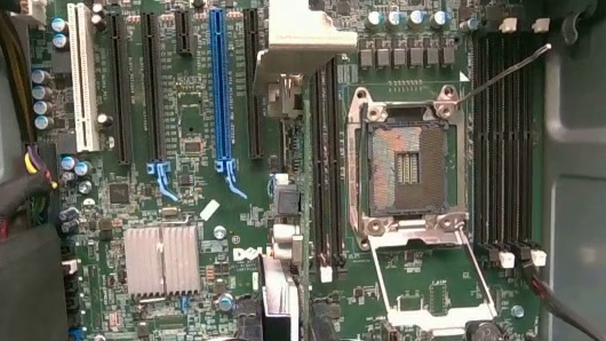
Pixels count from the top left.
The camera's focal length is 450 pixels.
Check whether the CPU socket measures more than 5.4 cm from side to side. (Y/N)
Y
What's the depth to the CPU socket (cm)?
28.6 cm
